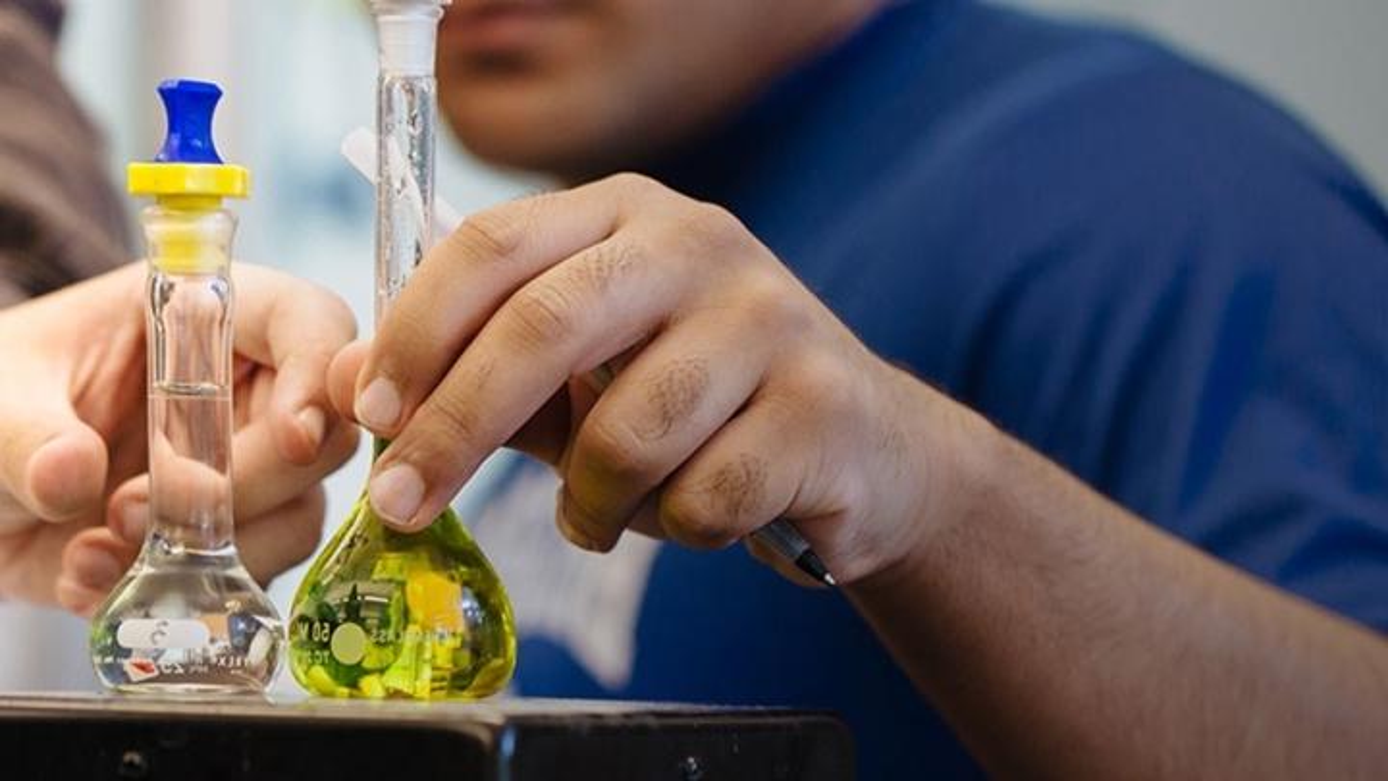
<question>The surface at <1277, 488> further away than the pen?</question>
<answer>Yes.</answer>
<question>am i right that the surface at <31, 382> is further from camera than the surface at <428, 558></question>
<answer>Yes.</answer>
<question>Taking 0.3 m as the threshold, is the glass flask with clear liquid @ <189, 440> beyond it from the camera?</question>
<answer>Yes.</answer>
